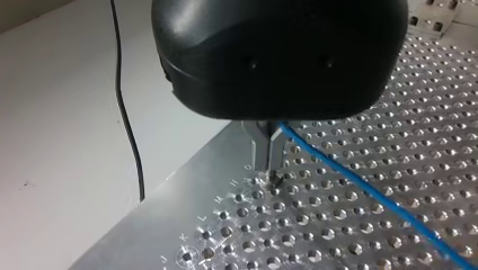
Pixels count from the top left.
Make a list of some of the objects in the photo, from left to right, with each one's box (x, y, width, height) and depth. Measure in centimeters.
1. perforated metal plate: [176, 38, 302, 232]; 30.0 cm
2. metal bracket: [408, 0, 51, 39]; 45.3 cm

